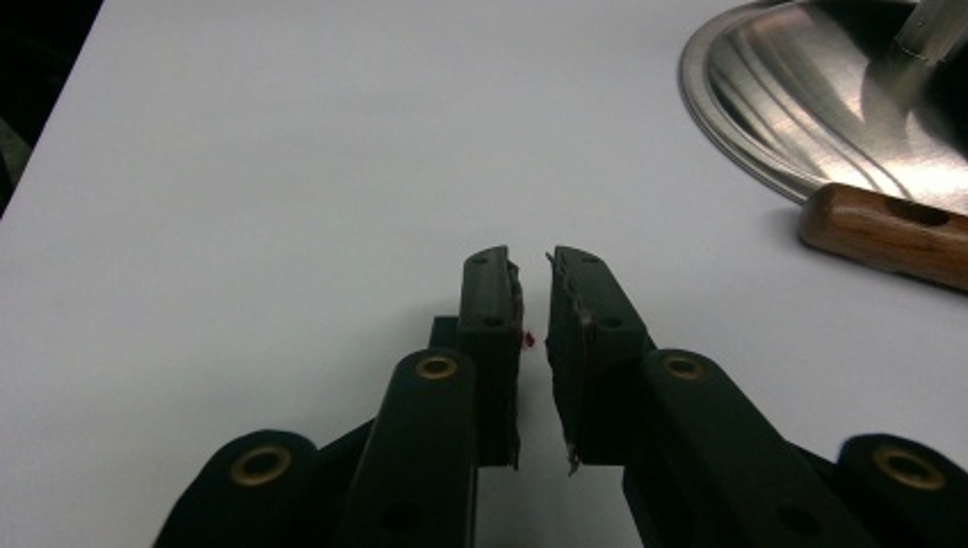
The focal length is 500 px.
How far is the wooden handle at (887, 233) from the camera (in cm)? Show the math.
True size ≈ 1.9 cm
Edges: (879, 270), (896, 200)
Size in the image = √((896 - 879)² + (270 - 200)²) = 72 px
Depth = focal length × true size / size in the image = 500 × 1.9 / 72 = 13.2 cm
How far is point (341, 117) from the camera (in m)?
0.185
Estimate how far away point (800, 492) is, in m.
0.049
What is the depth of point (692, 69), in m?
0.191
